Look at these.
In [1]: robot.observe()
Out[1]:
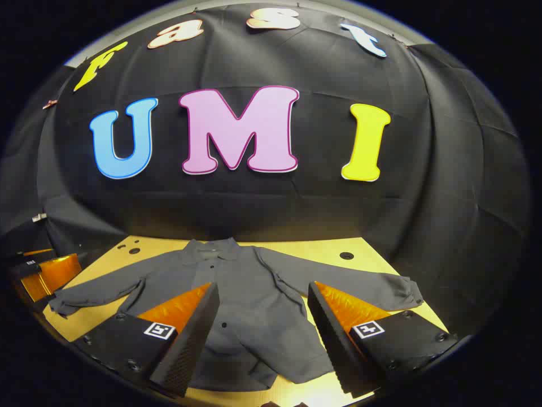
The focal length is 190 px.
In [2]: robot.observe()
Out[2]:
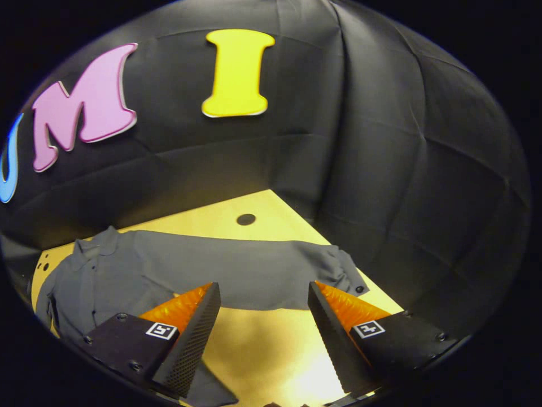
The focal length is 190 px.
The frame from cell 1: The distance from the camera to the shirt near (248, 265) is 521 millimetres.
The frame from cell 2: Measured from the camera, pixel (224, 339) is 182 millimetres away.
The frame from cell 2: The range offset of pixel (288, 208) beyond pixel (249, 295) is 268 millimetres.
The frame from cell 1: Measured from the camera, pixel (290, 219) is 647 millimetres away.
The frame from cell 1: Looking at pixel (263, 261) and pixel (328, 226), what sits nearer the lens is pixel (263, 261).
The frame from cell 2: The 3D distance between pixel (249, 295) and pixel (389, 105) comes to 659 millimetres.
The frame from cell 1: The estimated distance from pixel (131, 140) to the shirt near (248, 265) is 615 millimetres.
